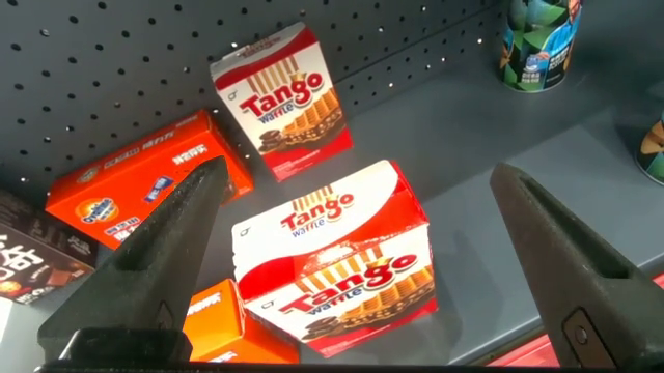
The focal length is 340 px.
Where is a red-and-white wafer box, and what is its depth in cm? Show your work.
Pixel: (333, 250)
Edge pixels: (246, 306), (426, 227)
Apparent size = √((426 − 246)² + (306 − 227)²) = 197 px
Actual size ≈ 9.5 cm
Depth = focal length × actual size ÷ apparent size = 340 × 9.5 ÷ 197 = 16.4 cm
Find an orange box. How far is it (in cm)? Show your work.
Pixel: (107, 196)
Edge pixels: (72, 224), (232, 147)
Apparent size = √((232 − 72)² + (224 − 147)²) = 178 px
Actual size ≈ 17.7 cm
Depth = focal length × actual size ÷ apparent size = 340 × 17.7 ÷ 178 = 33.8 cm
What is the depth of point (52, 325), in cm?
6.4
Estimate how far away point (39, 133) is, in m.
0.311
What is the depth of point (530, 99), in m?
0.371
